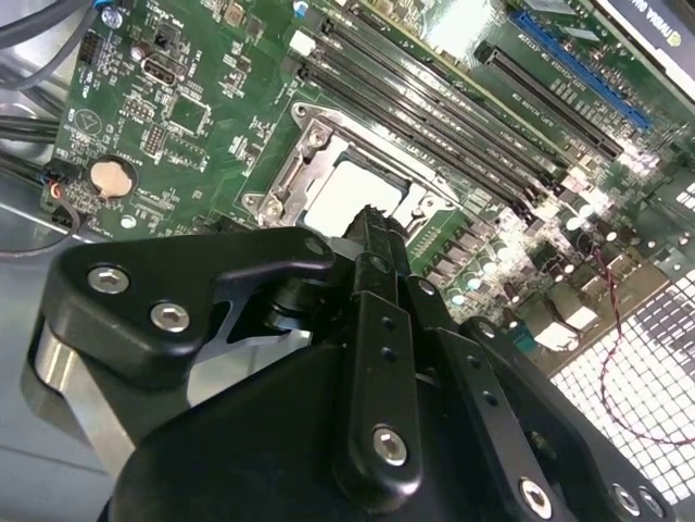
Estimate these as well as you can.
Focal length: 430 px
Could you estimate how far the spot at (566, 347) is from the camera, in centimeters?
In this image, the depth of the spot at (566, 347) is roughly 26.6 cm.
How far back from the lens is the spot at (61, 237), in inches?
From the viewpoint of this photo, the spot at (61, 237) is 9.0 in away.
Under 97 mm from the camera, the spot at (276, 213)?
No
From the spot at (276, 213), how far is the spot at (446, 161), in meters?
The straight-line distance between the spot at (276, 213) and the spot at (446, 161) is 0.093 m.
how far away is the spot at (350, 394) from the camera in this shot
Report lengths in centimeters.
The depth of the spot at (350, 394) is 7.0 cm.
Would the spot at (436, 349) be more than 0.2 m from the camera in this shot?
No
